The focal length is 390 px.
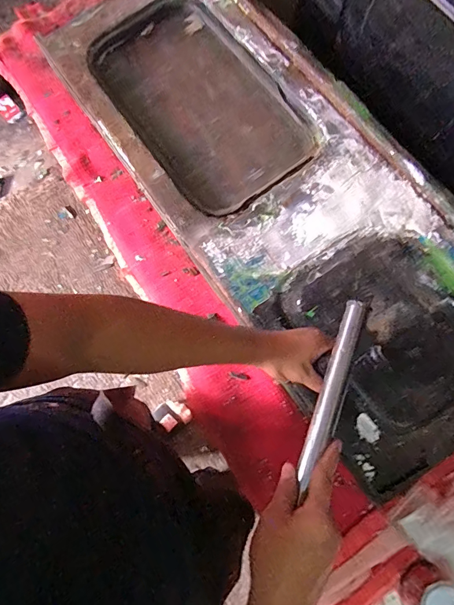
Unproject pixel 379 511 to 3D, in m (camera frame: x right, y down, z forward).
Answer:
(0.217, 0.302, 0.602)

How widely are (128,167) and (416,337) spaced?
0.551m

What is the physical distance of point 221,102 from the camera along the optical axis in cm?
71.7

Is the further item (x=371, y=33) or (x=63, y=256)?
(x=63, y=256)

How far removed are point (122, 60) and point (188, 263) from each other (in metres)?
0.421

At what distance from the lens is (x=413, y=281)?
63.0 cm

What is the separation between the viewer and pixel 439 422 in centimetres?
58.8

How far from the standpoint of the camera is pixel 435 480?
24.15 inches

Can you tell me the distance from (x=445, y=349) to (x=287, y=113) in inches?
18.42

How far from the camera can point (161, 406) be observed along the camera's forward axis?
1.260 meters

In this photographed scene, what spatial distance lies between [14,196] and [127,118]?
1.005 m

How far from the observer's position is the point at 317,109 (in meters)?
0.682

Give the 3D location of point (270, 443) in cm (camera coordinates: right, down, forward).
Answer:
(6.3, 21.7, 61.8)

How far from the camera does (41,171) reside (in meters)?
1.443

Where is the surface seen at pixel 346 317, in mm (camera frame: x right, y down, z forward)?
(131, 16, 450)

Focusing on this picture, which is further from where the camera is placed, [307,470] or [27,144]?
[27,144]

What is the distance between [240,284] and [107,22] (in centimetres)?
57.8

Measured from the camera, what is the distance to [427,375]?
606 mm

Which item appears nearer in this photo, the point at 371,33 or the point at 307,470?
the point at 307,470

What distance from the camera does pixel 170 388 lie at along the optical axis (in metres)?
1.319

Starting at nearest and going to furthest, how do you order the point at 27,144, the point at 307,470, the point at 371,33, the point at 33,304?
the point at 33,304 < the point at 307,470 < the point at 371,33 < the point at 27,144

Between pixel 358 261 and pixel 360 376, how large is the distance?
0.180 meters

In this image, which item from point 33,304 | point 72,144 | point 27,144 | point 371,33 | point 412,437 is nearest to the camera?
point 33,304
